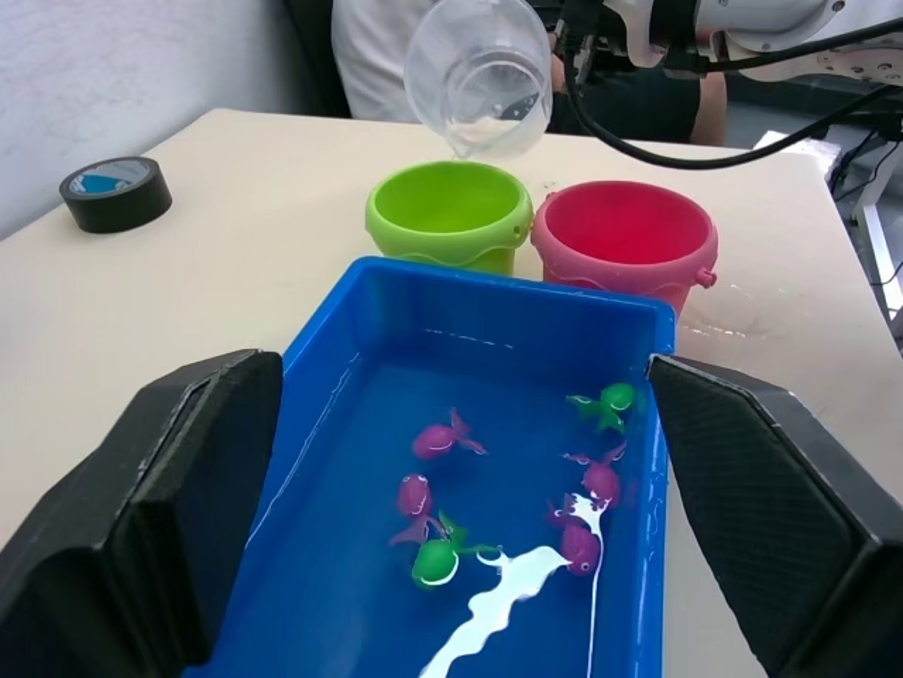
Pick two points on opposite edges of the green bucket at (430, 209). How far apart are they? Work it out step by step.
Real size: about 11.7 cm
Opposite edges: (368, 200), (531, 224)
Size in pixels = sqrt((531 - 368)^2 + (224 - 200)^2) = 165 px
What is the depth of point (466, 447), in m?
0.322
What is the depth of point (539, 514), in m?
0.286
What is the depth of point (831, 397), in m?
0.368
